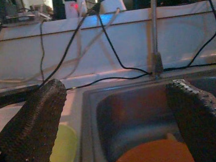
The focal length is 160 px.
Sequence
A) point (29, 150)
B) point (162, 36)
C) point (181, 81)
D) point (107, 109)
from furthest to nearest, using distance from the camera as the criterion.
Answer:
point (162, 36) > point (107, 109) > point (181, 81) > point (29, 150)

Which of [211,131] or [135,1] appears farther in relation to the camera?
[135,1]

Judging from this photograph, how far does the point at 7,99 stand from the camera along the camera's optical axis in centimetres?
49.0

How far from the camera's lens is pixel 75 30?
18.59 inches

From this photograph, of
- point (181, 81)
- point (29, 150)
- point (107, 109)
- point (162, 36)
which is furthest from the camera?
point (162, 36)

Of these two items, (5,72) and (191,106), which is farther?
(5,72)

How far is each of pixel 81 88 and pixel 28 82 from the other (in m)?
0.180

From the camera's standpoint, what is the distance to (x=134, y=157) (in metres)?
0.451

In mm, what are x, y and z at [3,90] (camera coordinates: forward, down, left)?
(534, 34, 361)

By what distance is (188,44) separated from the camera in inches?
23.21

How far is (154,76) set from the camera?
0.549 meters

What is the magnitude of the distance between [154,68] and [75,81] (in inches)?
10.79

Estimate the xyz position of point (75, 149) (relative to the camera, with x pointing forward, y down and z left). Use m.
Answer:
(0.254, 0.109, 0.052)

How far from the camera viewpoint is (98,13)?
0.500 metres

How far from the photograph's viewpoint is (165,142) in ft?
1.606

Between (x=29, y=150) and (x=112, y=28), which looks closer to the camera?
(x=29, y=150)

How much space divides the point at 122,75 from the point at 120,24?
0.177 metres

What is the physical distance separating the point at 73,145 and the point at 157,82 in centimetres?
35.8

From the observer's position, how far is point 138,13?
0.514 meters

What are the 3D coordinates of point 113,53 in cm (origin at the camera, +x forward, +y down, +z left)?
(55.2, -9.5, -1.9)

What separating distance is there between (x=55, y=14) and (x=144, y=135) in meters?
0.512

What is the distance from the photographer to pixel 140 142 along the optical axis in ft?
1.664

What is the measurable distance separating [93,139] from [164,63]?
431mm
